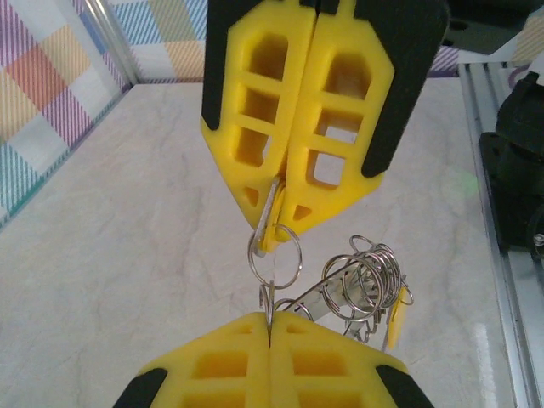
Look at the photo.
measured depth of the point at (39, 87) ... 63 cm
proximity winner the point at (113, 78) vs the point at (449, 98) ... the point at (449, 98)
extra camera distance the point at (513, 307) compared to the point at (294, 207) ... 24 cm
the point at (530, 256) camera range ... 36 cm
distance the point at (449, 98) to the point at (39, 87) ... 75 cm
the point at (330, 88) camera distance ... 8 cm
